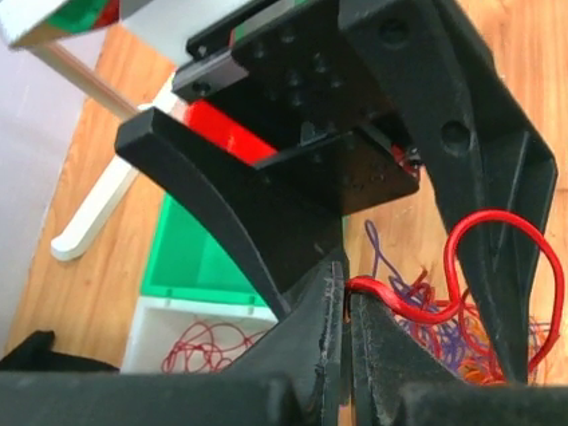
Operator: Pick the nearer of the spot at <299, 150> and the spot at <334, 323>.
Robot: spot at <334, 323>
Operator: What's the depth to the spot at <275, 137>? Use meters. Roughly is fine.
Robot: 0.21
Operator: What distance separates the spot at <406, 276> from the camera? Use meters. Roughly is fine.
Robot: 0.55
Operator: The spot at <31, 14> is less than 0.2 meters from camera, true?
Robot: yes
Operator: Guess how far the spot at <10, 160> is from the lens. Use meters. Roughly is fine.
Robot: 0.73
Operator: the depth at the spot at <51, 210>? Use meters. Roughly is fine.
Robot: 0.78
